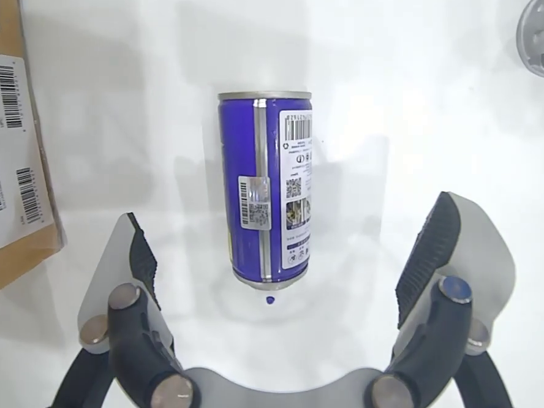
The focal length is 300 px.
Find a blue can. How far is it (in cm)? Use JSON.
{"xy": [265, 128], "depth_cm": 12.6}
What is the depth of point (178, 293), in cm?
20.5
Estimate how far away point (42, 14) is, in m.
0.16
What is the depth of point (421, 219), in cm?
18.0
